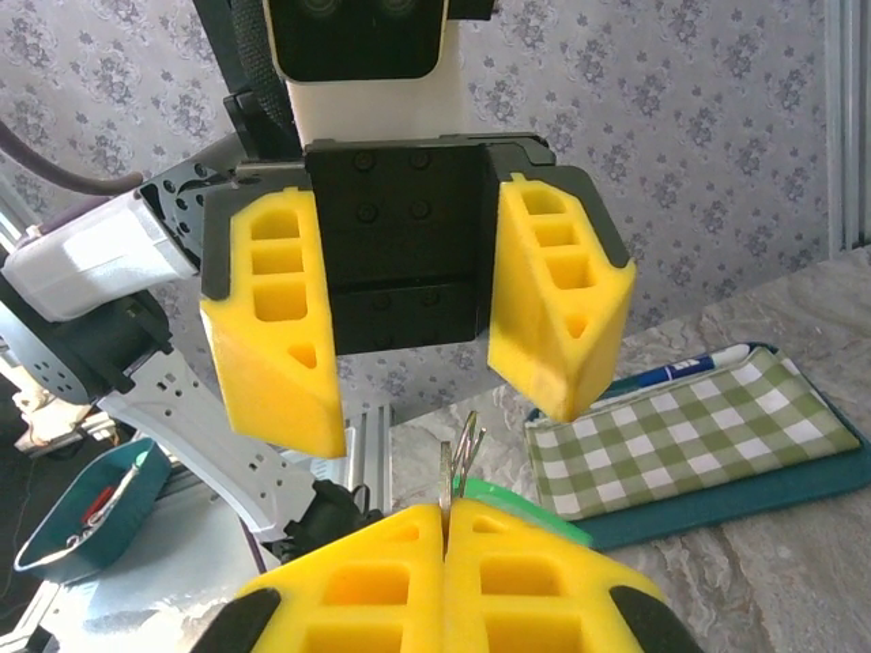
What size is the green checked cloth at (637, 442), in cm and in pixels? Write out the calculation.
Physical size ≈ 29.9 cm
Endpoints: (534, 471), (816, 394)
Size in pixels = √((816 − 534)² + (471 − 394)²) = 292 px
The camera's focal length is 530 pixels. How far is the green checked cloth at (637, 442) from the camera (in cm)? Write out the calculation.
Distance = focal length × physical size ÷ size in pixels = 530 × 29.9 ÷ 292 = 54.3 cm
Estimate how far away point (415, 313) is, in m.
0.18
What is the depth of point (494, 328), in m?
0.16
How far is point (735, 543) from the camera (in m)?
0.47
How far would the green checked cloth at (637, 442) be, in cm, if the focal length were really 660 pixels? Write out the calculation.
Distance = focal length × physical size ÷ size in pixels = 660 × 29.9 ÷ 292 = 67.6 cm
